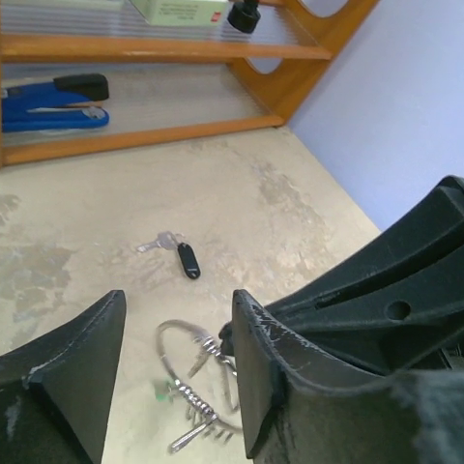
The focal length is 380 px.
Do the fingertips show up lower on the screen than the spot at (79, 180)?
Yes.
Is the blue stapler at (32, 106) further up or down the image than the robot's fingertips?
Up.
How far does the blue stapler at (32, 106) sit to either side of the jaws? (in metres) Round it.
0.19 metres left.
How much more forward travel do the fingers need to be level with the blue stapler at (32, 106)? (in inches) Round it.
13 inches.
